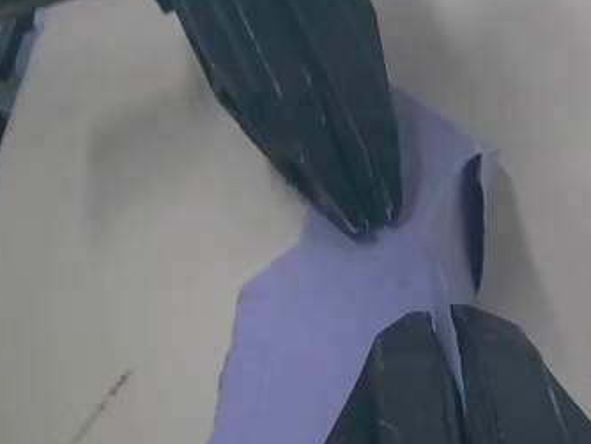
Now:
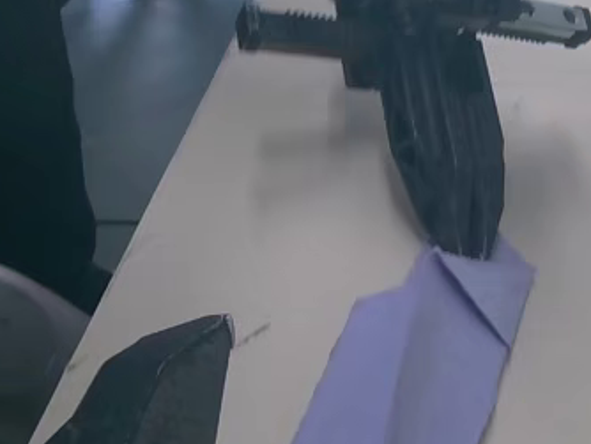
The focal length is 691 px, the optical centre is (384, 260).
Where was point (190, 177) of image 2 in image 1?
[11, 209]
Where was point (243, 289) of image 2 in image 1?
[91, 333]
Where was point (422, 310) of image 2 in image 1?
[331, 271]
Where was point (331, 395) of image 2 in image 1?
out of view
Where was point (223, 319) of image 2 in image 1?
on the gripper
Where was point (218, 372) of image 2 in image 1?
on the gripper
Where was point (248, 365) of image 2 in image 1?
[109, 442]
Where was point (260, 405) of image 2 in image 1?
out of view
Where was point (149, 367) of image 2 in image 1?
on the gripper
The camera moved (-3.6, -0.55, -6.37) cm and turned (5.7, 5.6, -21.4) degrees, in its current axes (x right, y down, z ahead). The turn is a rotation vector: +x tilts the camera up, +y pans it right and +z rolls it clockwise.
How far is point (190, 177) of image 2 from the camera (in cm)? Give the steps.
Same point in image 1: (11, 209)
Lens distortion: small
With the camera's turn undone = (11, 209) rotated by (-5.7, -5.6, 21.4) degrees = (-40, 124)
Disparity in x = -40 - 190 = -230 px
Pixels from centre = -40 - 384 = -424 px
Depth = (focal length · move right - pixels from centre · move ahead) / disparity = (691 · (-3.6) - (-424) · (-6.37)) / (-230) = (-2487.6 - 2700.88) / (-230) = -5188.48 / (-230) = 22.6 cm
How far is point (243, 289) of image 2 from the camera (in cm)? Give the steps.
Same point in image 1: (91, 333)
Lens distortion: small
With the camera's turn undone = (91, 333) rotated by (-5.7, -5.6, 21.4) degrees = (-14, 275)
Disparity in x = -14 - 243 = -257 px
Pixels from centre = -14 - 384 = -398 px
Depth = (focal length · move right - pixels from centre · move ahead) / disparity = (691 · (-3.6) - (-398) · (-6.37)) / (-257) = (-2487.6 - 2535.26) / (-257) = -5022.86 / (-257) = 19.5 cm
